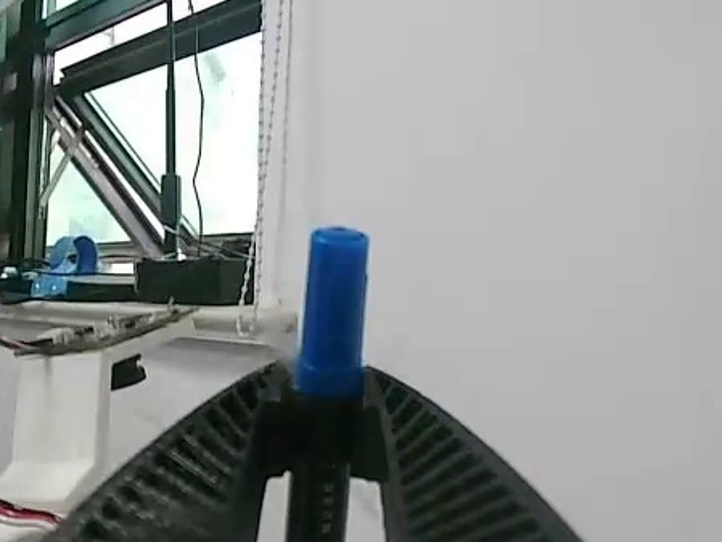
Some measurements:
depth reading for the surface at (471, 97) ... 54.1 centimeters
depth at the surface at (147, 114) ... 119.0 centimeters
the blue pen @ (330, 304) distance from the surface at (574, 198) ... 39.9 centimeters
the surface at (586, 330) observed depth ... 47.7 centimeters
depth at the blue pen @ (330, 304) ... 11.9 centimeters
the surface at (709, 529) distance from viewpoint ... 42.0 centimeters
